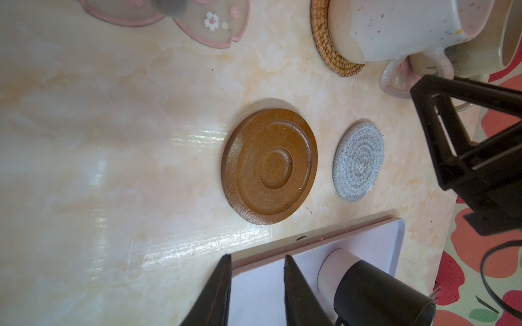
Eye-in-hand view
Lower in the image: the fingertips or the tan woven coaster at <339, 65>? the fingertips
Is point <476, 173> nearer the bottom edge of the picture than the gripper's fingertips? no
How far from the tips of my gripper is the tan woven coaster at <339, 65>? 209 millimetres
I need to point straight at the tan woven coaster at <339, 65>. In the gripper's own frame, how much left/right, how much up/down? 96 millimetres to the right, 85 millimetres up
